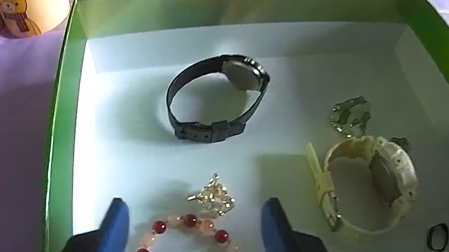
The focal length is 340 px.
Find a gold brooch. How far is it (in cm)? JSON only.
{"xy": [214, 197], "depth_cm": 19.1}
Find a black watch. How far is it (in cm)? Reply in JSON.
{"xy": [219, 96], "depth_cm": 24.8}
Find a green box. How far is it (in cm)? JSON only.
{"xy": [64, 78], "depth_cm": 17.0}
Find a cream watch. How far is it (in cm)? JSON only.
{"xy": [364, 188], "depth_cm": 20.5}
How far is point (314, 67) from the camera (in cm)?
26.6
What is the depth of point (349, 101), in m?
0.24
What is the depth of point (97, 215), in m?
0.20
